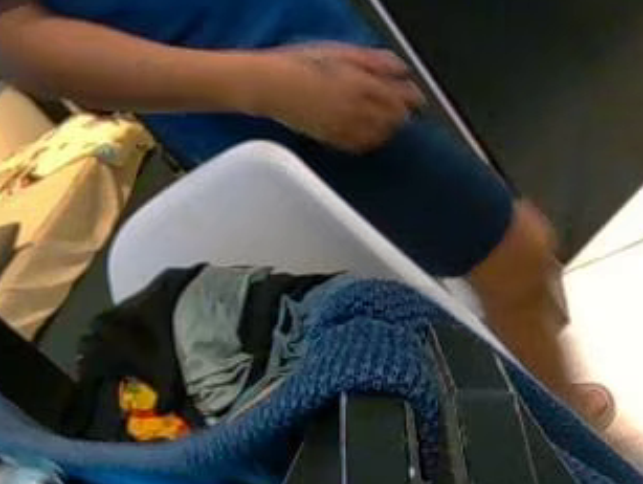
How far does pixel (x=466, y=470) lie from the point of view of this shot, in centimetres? Pixel (x=466, y=470) sits about 7.8 centimetres away.
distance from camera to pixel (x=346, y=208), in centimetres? Close to 76.8 centimetres.
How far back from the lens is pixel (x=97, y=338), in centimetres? Estimated at 70.9 centimetres.
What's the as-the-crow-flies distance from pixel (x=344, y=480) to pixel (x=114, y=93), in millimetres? About 695 millimetres, straight-line.
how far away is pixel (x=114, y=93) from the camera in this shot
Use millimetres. I'd say 731 millimetres.
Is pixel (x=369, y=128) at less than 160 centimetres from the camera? yes
